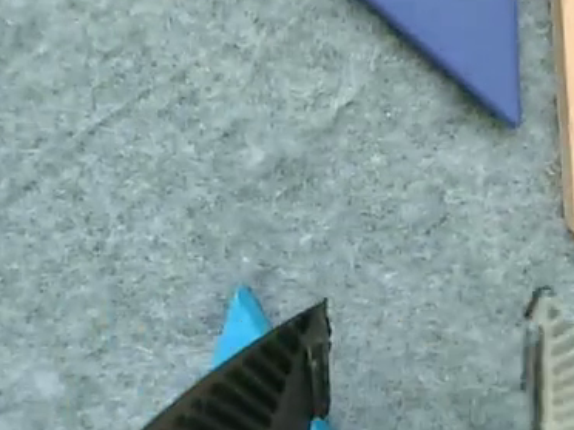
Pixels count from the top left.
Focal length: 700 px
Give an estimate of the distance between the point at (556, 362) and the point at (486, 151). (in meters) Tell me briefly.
Straight line: 0.053 m.
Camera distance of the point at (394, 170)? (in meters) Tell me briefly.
About 0.145 m from the camera.
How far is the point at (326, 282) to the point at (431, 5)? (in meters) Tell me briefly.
The distance is about 0.063 m.
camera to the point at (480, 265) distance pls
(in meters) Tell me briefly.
Depth: 0.149 m.
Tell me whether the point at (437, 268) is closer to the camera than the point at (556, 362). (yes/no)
no
